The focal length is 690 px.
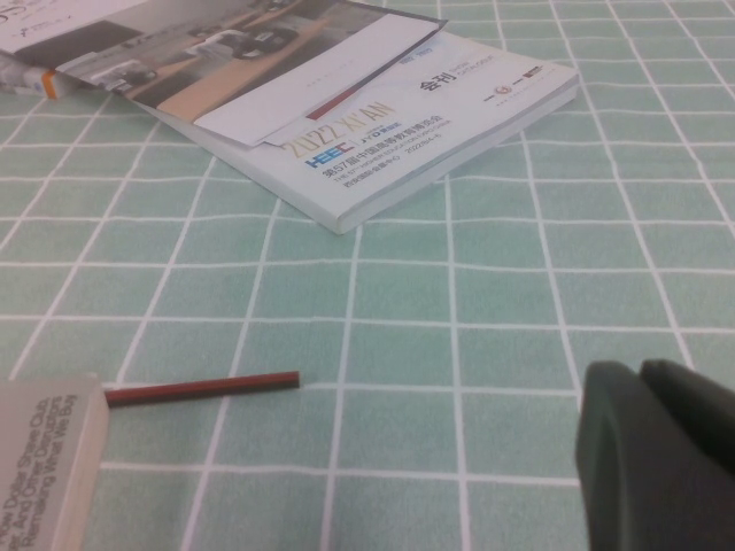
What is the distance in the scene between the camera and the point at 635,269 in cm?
33.5

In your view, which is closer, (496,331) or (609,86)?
(496,331)

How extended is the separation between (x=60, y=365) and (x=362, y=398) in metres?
0.135

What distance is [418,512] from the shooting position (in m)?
0.243

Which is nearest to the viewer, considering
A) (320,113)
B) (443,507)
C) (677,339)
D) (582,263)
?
(443,507)

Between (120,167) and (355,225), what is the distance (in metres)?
0.166

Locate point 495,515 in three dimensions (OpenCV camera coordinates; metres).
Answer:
(0.047, 0.080, 0.241)

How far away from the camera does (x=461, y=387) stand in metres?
0.284

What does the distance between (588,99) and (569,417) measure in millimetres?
274

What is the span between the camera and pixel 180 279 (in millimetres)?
347

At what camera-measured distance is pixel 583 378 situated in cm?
28.5

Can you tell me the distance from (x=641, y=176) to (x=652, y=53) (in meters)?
0.174

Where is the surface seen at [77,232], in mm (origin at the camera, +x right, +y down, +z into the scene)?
(-154, -28, 384)

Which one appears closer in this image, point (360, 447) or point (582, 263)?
point (360, 447)

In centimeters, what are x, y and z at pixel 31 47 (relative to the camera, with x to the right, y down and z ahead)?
(-24.9, -18.0, 53.4)

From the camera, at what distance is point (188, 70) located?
0.491m

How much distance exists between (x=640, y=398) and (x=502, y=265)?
24.4cm

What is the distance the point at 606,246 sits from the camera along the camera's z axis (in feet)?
1.144

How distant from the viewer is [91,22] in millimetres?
566

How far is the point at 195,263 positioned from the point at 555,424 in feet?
0.634

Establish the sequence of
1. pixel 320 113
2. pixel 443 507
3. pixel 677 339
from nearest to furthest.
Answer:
pixel 443 507
pixel 677 339
pixel 320 113

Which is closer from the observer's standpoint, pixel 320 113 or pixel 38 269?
pixel 38 269

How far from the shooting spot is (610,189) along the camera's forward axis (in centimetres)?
38.6
